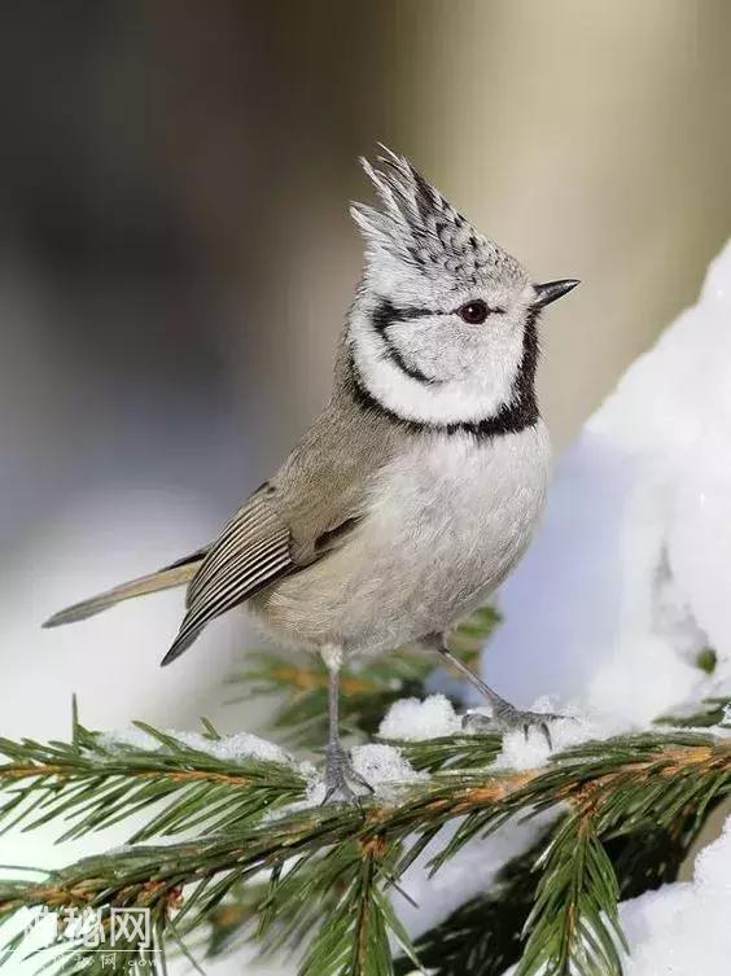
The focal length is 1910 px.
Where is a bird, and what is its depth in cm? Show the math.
Position in the image: (392, 462)
Edges: (329, 793), (480, 233)
Size in pixels = sqrt((480 - 329)**2 + (793 - 233)**2) = 580 px
Actual size ~ 8.8 cm
Depth = focal length * actual size / size in pixels = 1910 * 8.8 / 580 = 29.0 cm
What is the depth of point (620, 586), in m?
0.28
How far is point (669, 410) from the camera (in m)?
0.29
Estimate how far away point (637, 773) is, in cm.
22.9
